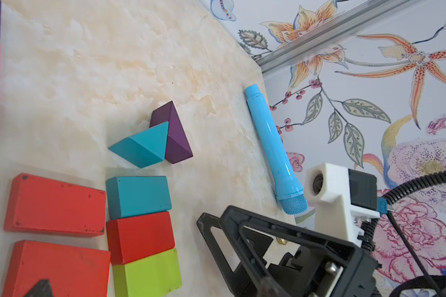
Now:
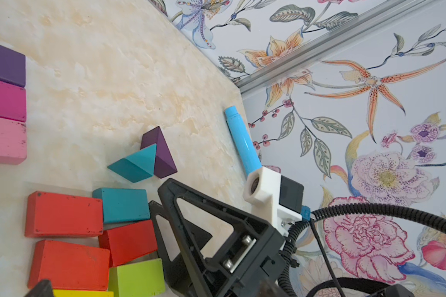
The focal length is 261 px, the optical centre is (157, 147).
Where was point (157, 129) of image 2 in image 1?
[170, 105]
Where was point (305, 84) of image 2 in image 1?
[337, 62]
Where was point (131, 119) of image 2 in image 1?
[138, 93]
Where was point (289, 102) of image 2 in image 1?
[317, 82]
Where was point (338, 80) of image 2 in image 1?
[376, 57]
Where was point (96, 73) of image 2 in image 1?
[96, 35]
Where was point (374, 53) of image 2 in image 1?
[422, 25]
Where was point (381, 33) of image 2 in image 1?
[433, 1]
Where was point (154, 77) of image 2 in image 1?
[167, 46]
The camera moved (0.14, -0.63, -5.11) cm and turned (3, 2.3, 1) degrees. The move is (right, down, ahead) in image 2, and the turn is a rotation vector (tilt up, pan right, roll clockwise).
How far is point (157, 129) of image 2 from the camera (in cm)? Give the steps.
Same point in image 1: (170, 105)
Lens distortion: small
Without the rotation = (170, 105) rotated by (-3, -2.3, -1) degrees = (159, 119)
Disparity in y = 119 − 129 = -10 px
Pixels from centre = 119 − 147 = -28 px
Depth = (focal length × move down − pixels from centre × move ahead) / disparity = (261 × (-0.63) − (-28) × (-5.11)) / (-10) = (-164.43 − 143.08) / (-10) = -307.51 / (-10) = 30.8 cm
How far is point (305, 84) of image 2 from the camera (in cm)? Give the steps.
Same point in image 1: (337, 62)
Lens distortion: small, but non-square pixels can throw off triangulation
Depth by eye ≈ 67.0 cm
